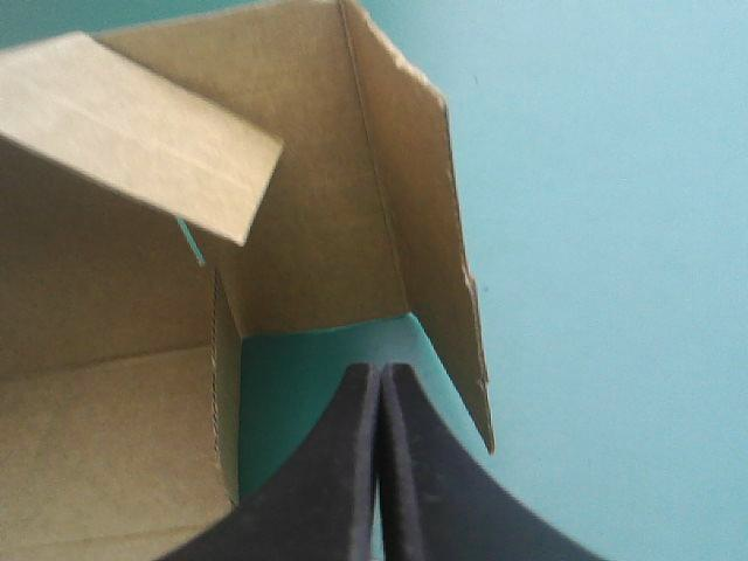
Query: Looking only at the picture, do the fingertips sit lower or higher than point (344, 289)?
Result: lower
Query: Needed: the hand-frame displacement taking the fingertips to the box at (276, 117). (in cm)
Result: 4.5 centimeters to the left / 3.9 centimeters up / 15.8 centimeters forward
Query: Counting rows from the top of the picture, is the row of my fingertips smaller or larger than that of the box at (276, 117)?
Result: larger
